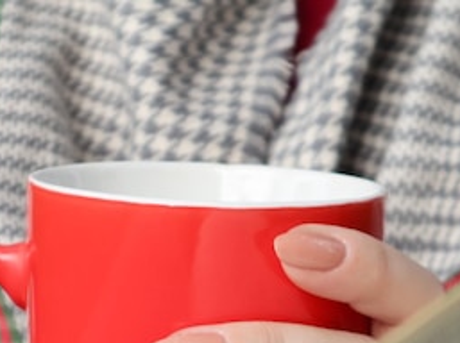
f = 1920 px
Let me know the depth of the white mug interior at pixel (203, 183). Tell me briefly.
The depth of the white mug interior at pixel (203, 183) is 0.483 meters.
